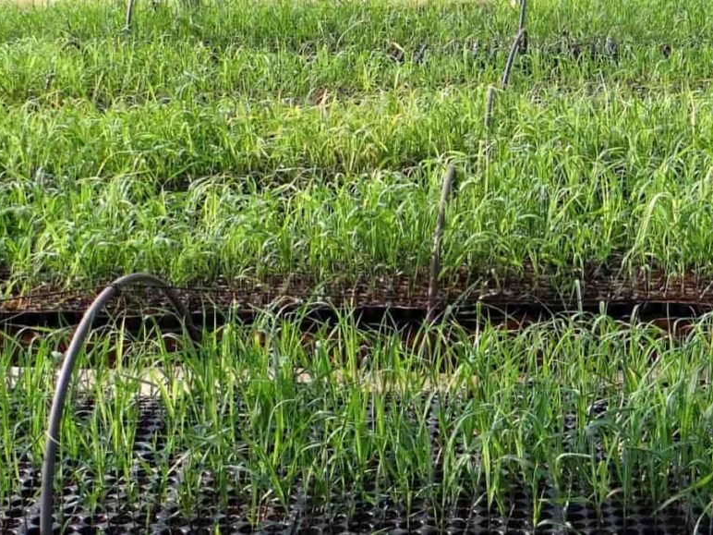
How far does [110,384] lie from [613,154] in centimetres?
244

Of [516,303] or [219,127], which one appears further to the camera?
[219,127]

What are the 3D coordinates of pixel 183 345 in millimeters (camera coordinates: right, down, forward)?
(-354, 158, 2584)

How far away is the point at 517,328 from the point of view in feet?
11.1

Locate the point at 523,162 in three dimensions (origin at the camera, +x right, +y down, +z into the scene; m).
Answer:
(0.53, -0.33, 4.04)

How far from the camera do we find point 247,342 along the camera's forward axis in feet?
8.85

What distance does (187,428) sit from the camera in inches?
100

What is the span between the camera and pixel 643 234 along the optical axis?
3.47m

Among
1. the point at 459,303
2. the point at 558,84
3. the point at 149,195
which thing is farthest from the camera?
the point at 558,84

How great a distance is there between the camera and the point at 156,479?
2406mm

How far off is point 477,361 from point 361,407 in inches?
10.9

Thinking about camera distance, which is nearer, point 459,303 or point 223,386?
point 223,386

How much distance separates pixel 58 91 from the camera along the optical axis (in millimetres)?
5188

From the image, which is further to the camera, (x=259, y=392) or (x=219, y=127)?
(x=219, y=127)

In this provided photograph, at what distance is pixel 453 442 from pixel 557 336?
778 mm

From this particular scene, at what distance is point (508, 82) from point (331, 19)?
5.92 ft

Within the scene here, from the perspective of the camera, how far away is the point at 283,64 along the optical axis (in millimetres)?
5771

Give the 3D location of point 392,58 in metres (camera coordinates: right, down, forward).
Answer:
(0.18, -1.02, 6.22)

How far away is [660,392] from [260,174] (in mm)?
2244

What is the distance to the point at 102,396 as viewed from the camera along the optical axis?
96.9 inches

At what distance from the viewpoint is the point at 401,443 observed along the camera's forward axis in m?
2.37

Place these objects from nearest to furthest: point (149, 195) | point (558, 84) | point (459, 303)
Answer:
point (459, 303) → point (149, 195) → point (558, 84)

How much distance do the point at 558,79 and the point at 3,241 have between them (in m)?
2.97
